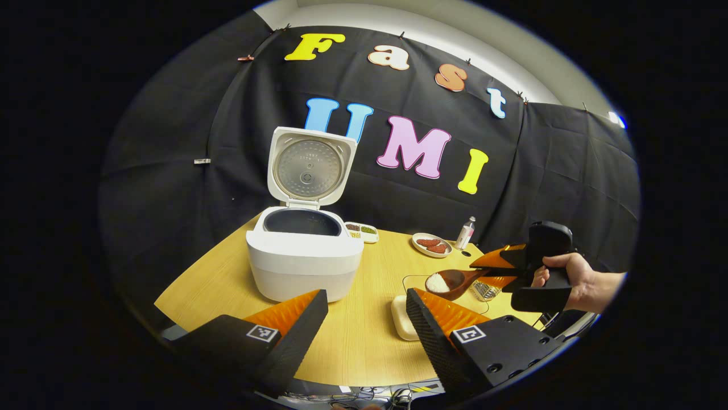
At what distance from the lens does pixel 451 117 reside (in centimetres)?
77.4

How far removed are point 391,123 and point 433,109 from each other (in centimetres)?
25.1

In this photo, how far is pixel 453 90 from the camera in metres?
0.713

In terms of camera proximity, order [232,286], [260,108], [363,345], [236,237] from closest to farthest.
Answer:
[363,345] → [232,286] → [236,237] → [260,108]

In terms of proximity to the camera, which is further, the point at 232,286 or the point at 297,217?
the point at 297,217

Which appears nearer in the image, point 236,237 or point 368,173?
point 236,237

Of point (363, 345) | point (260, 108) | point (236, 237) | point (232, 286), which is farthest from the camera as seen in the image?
point (260, 108)

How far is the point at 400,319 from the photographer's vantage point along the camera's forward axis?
0.330 meters

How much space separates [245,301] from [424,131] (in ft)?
3.336

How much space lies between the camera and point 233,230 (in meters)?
0.840

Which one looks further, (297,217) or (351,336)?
(297,217)

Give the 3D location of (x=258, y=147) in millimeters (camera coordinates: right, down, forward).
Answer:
(-535, -348, 751)

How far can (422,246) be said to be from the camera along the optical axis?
78.4 centimetres

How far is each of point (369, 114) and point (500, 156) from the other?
849 mm

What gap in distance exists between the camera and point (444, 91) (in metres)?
0.716

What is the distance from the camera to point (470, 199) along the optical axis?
943 mm

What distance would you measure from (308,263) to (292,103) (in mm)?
846

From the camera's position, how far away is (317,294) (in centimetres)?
13.6

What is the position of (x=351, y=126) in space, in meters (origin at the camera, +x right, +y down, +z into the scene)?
(-0.065, -0.440, 0.770)

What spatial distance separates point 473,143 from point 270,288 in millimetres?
1132

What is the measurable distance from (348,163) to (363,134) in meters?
0.375

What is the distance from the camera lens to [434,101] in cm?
74.0

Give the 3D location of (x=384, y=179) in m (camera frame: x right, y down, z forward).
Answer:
(0.093, -0.166, 0.874)
